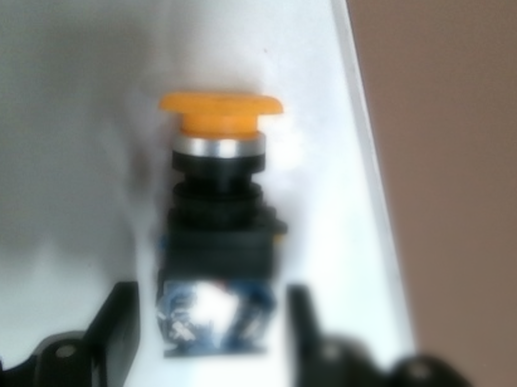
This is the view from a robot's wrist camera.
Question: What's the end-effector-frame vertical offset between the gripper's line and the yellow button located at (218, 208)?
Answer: Up 3.7 centimetres.

